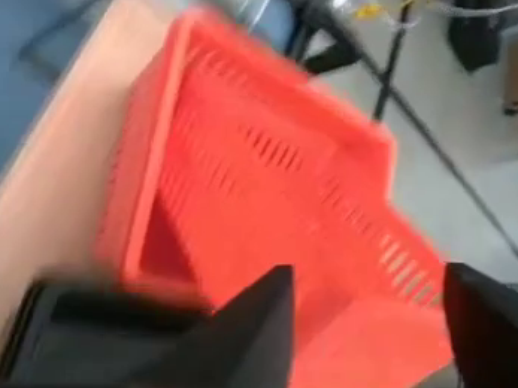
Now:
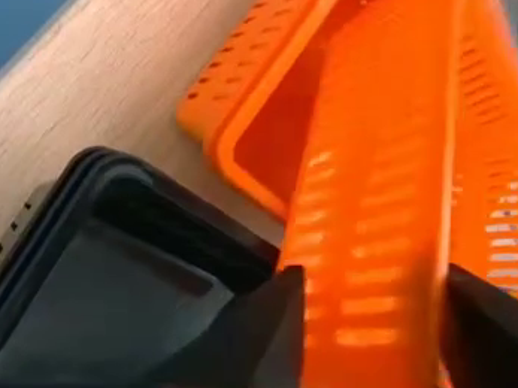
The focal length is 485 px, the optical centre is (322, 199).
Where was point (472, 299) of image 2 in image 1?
on the gripper
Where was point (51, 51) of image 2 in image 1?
out of view
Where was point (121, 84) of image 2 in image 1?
[60, 221]
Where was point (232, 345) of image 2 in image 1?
on the gripper
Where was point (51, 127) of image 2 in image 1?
[10, 271]
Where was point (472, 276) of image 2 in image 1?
on the gripper
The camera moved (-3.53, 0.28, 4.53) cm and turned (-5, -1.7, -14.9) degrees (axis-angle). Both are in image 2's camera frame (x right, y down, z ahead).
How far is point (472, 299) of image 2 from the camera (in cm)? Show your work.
Same point in image 1: it moves with the camera, so can't triangulate
Depth ≈ 8.4 cm
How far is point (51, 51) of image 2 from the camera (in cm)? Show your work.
Same point in image 1: out of view, so can't triangulate
Depth ≈ 15.4 cm
